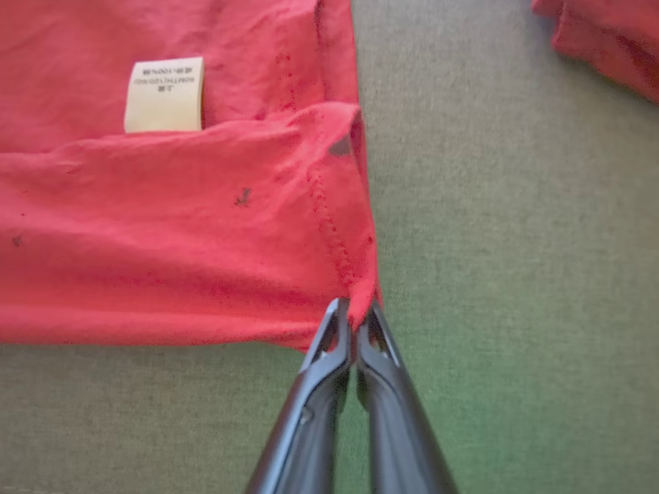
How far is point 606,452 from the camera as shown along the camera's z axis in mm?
117

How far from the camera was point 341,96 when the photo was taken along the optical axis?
170 mm

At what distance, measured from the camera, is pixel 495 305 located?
5.06 inches

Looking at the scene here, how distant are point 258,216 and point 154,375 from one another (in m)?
0.074

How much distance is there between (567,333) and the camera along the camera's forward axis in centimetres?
12.6

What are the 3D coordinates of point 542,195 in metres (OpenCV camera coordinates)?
(0.087, -0.021, 0.140)

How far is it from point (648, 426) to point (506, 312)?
0.231ft

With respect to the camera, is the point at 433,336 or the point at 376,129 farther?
the point at 376,129

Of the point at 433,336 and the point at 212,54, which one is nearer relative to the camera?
the point at 433,336

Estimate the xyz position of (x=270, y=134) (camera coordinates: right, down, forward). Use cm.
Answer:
(-2.4, -4.6, 15.2)

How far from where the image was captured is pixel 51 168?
154 millimetres

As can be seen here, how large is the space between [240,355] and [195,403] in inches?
0.94

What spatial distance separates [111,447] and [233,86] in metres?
0.166

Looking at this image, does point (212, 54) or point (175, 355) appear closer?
point (175, 355)

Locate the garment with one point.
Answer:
(105, 228)

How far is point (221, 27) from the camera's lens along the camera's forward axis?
0.191 meters

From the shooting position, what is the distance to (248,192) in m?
0.149

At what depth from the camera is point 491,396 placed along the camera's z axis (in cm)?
12.3
